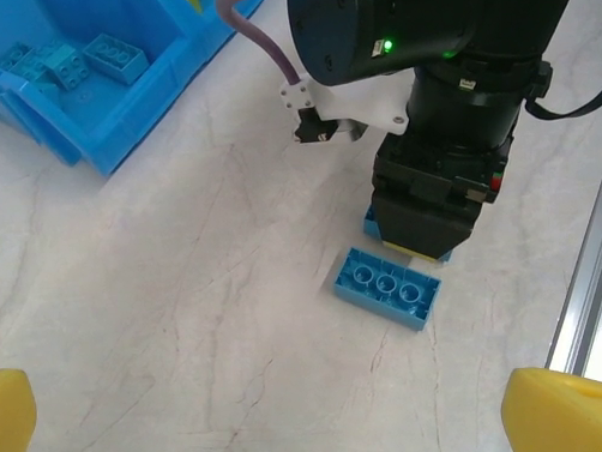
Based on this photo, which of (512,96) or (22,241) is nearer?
(512,96)

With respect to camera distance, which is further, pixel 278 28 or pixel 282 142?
pixel 278 28

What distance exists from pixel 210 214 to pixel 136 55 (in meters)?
0.20

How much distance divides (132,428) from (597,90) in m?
0.45

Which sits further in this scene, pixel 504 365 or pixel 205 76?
pixel 205 76

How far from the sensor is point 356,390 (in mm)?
307

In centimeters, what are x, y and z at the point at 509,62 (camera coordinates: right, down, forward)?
(9.2, -7.3, 21.4)

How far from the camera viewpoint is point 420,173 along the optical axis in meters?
0.25

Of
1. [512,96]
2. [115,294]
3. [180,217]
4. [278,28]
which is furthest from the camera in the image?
[278,28]

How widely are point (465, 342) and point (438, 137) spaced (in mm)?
144

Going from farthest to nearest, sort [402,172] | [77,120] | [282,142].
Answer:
[77,120] → [282,142] → [402,172]

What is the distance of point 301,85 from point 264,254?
0.444 ft

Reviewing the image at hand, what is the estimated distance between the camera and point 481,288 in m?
0.33

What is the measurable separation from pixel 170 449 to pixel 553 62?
44.1 cm

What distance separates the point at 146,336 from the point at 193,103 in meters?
0.23

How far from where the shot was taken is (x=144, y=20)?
0.42 m

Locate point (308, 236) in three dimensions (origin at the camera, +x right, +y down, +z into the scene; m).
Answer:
(0.005, 0.008, 0.365)

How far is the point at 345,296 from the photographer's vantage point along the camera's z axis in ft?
1.08

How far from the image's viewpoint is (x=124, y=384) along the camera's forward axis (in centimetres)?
32.0

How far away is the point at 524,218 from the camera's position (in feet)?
1.17

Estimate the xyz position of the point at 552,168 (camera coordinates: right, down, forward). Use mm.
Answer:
(193, -45, 375)

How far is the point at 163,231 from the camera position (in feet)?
1.24

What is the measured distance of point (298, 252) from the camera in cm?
35.9
